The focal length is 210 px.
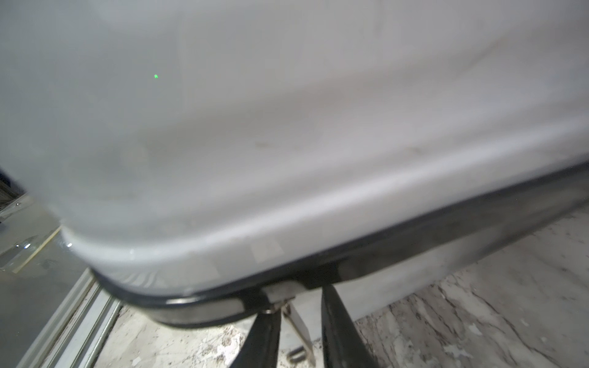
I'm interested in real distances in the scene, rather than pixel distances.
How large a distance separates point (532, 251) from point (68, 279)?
52.9 centimetres

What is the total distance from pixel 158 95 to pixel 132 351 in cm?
25.6

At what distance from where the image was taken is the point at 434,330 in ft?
0.478

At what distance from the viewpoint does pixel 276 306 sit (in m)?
0.066

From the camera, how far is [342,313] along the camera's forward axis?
0.209 ft

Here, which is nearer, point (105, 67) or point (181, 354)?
point (105, 67)

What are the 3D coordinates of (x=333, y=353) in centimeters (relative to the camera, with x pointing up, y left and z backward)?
(-4.0, -1.0, -5.2)

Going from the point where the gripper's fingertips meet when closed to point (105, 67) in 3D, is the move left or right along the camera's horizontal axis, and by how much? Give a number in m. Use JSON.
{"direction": "left", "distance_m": 0.035}

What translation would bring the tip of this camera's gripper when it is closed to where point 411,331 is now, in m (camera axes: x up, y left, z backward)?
(-0.050, -0.083, -0.053)

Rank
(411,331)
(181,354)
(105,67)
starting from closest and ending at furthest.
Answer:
(105,67), (411,331), (181,354)

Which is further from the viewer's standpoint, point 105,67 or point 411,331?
point 411,331

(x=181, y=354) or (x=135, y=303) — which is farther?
(x=181, y=354)

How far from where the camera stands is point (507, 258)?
0.167 meters

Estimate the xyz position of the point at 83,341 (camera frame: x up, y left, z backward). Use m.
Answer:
(-0.152, 0.218, -0.212)

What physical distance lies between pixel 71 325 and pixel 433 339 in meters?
0.362

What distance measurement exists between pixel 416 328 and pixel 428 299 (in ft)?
0.079

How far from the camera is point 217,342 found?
178 millimetres

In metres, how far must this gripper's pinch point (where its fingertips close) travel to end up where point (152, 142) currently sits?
0.085

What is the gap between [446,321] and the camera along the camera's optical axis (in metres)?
0.148

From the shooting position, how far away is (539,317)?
13.7cm

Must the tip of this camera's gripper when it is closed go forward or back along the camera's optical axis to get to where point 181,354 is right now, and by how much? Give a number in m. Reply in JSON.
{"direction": "forward", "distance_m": 0.083}

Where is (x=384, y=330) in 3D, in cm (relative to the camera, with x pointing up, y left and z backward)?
(-10.3, -6.6, -15.4)

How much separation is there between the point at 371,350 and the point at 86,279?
360 mm

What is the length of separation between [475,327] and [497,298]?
2.9 cm

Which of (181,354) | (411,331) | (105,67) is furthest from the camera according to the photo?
(181,354)

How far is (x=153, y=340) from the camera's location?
0.193 meters

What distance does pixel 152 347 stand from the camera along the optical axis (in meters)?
0.189
